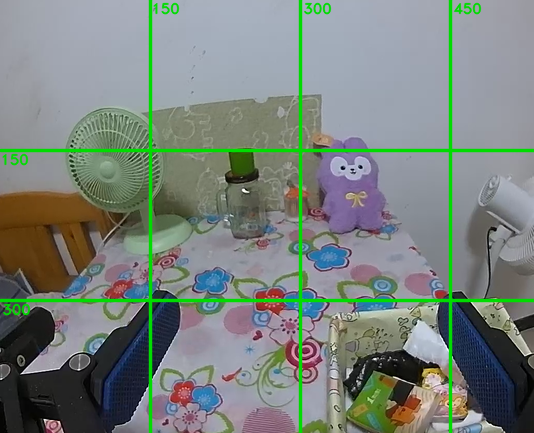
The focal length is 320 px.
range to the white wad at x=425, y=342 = 0.269 metres
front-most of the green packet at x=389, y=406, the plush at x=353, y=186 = the green packet
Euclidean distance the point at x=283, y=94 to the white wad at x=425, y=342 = 0.603 metres
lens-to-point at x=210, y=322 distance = 0.461 metres
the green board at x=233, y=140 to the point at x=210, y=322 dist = 0.445 metres
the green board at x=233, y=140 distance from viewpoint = 0.747 metres
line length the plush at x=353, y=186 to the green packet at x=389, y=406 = 0.489 metres
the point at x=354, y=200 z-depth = 0.645 metres
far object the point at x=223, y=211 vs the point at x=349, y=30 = the point at x=223, y=211
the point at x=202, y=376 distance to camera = 0.365 metres
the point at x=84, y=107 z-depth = 0.714 metres
